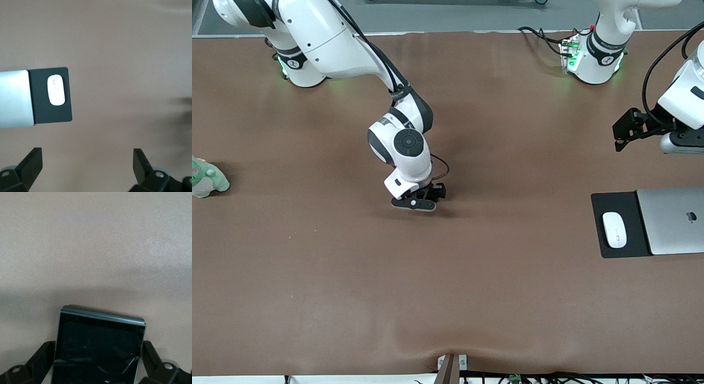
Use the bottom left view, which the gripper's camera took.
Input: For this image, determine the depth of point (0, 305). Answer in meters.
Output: It's about 0.147 m away.
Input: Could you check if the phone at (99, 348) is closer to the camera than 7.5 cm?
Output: No
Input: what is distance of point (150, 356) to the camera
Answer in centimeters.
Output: It's roughly 11.8 cm from the lens.
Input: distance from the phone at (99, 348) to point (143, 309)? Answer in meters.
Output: About 0.052 m apart.
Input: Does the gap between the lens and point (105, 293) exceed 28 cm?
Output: No
